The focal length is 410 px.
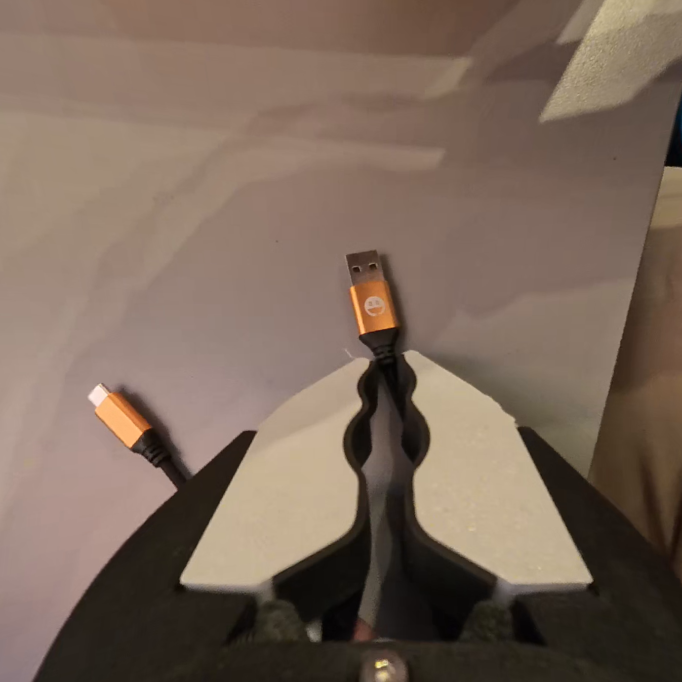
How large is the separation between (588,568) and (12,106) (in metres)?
0.269

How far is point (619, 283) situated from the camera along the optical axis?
0.130 metres

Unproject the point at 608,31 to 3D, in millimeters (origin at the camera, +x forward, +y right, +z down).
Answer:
(149, 95, -107)

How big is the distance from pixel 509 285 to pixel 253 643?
0.421 feet

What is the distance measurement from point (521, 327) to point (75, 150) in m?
0.195

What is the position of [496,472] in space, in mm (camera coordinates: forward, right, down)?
(77, 32, 27)

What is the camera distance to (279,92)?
17.8cm

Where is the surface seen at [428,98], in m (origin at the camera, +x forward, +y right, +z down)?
(0.161, 0.034, -0.088)

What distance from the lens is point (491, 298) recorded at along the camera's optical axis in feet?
0.460

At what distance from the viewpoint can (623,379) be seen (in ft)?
0.519

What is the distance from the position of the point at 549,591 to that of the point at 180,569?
5.8 centimetres

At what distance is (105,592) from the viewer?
6.2 cm

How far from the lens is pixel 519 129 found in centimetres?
15.0

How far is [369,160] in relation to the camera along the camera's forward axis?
162mm

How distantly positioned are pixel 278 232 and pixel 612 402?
153 millimetres

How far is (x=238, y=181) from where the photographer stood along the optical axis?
17.4 cm

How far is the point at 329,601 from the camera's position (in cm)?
6.9
